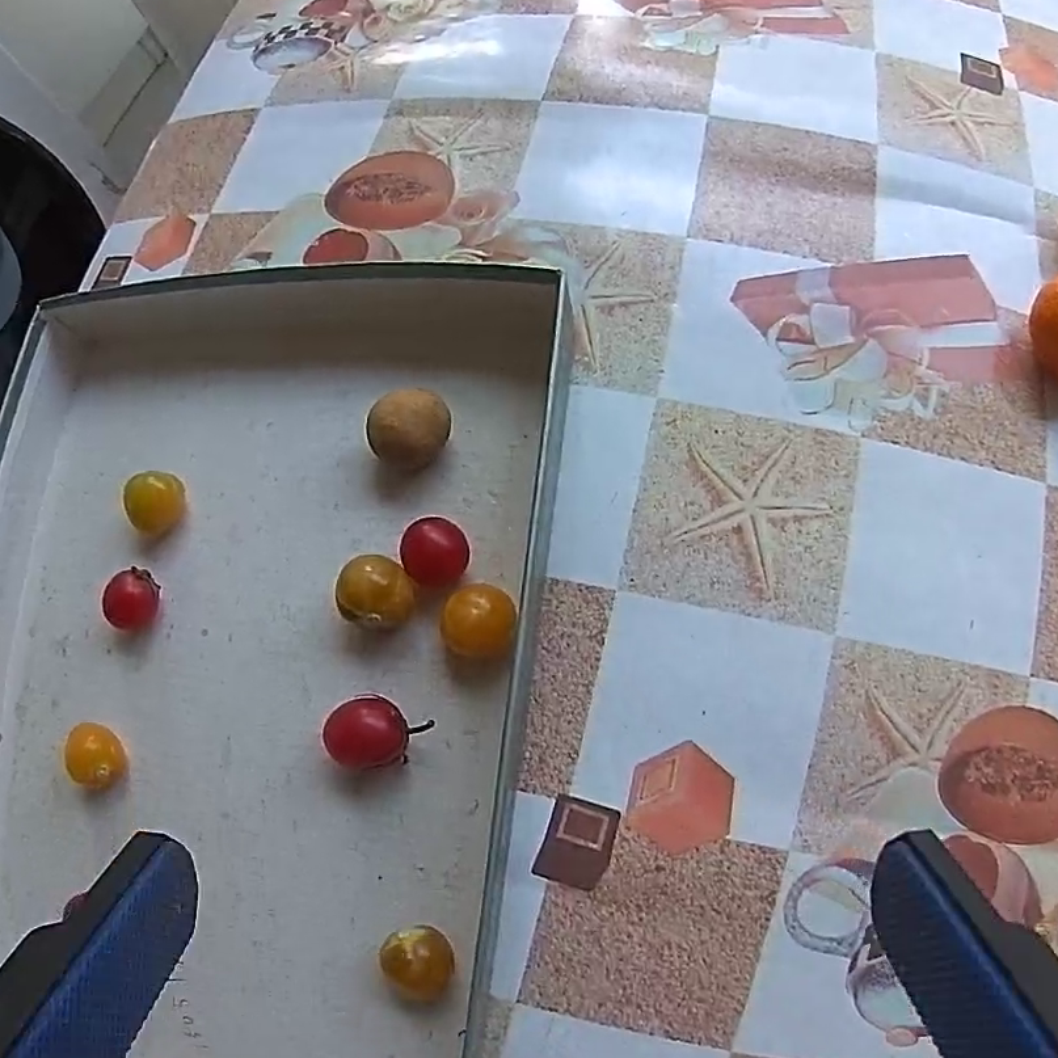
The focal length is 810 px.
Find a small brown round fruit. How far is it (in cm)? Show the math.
Location: (408, 422)
Edges: (366, 429), (450, 429)
Size in pixels = 450 - 366 = 84 px
Physical size ~ 2.5 cm
Depth = focal length * physical size / size in pixels = 810 * 2.5 / 84 = 24.1 cm
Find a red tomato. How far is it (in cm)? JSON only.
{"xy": [437, 552], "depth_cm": 22.8}
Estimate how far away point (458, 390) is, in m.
0.26
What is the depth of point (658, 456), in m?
0.24
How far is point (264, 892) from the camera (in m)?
0.23
